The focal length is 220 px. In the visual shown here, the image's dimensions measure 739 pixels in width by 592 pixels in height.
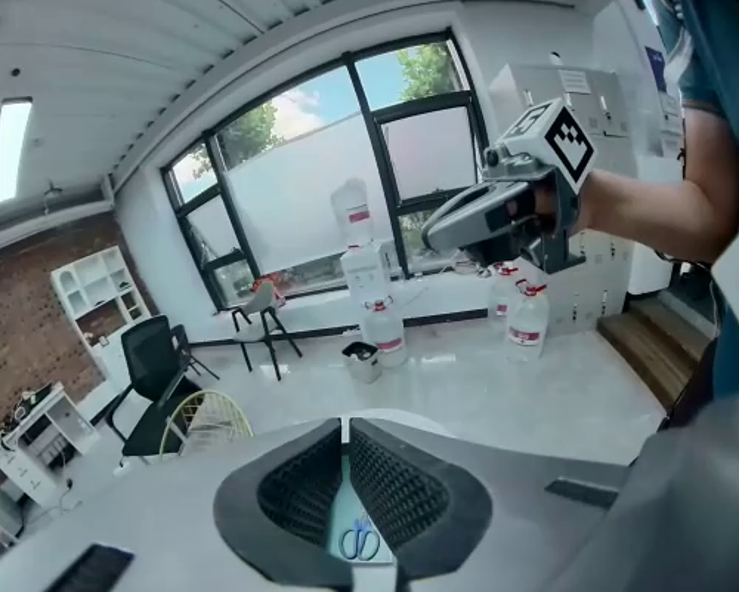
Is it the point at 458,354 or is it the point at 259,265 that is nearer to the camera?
the point at 458,354

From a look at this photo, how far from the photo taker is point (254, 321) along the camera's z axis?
2291 millimetres

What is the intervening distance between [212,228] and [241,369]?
210.9 cm

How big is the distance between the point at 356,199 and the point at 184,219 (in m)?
2.94

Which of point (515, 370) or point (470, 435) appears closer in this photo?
point (470, 435)

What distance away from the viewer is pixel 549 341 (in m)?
1.71

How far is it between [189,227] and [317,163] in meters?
2.30

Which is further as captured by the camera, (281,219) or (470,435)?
(281,219)

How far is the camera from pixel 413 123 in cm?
203.2

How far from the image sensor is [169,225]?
254.3 centimetres

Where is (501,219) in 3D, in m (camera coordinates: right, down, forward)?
(0.120, -0.070, 0.187)

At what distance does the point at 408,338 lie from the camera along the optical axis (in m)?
2.21

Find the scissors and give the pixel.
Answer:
(361, 539)

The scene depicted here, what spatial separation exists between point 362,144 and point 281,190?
1.08 meters

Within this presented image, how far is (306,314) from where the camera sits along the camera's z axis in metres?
2.60

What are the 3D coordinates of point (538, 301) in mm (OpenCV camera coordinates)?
(1238, 23, 1458)

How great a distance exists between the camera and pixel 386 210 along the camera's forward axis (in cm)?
240.0

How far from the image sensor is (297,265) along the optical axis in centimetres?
281.7
